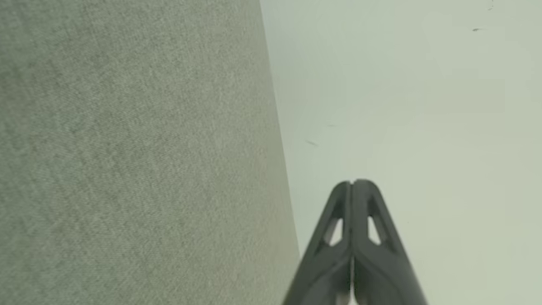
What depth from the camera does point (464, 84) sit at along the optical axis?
411 mm

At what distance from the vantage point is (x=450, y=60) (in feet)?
1.35

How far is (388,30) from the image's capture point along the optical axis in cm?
42.4

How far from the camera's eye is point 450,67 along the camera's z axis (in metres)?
0.41

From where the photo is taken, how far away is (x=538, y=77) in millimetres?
383

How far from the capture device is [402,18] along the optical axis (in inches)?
16.46
